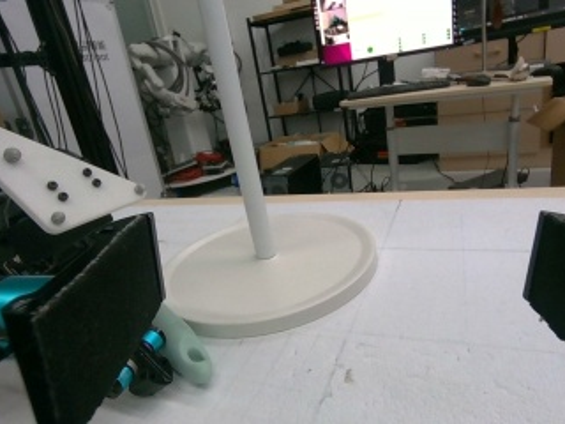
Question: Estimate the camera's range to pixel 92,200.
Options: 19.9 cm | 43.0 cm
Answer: 19.9 cm

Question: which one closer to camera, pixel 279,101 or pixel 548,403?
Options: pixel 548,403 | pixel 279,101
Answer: pixel 548,403

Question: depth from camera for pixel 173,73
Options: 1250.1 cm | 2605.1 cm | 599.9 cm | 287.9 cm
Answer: 287.9 cm

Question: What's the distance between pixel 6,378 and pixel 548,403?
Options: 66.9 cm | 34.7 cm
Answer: 34.7 cm

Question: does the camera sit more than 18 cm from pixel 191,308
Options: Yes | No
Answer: Yes

